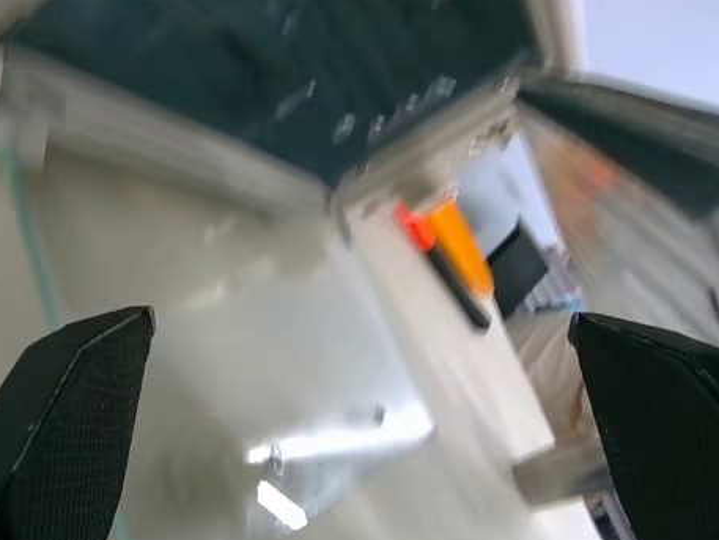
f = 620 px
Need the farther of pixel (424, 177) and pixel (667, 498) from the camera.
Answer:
Pixel (424, 177).
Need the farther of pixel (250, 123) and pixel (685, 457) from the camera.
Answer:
Pixel (250, 123).
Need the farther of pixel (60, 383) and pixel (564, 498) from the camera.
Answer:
Pixel (564, 498).
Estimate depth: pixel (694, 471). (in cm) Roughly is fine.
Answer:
7 centimeters.
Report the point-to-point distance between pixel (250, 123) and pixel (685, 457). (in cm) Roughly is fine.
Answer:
26 centimeters.
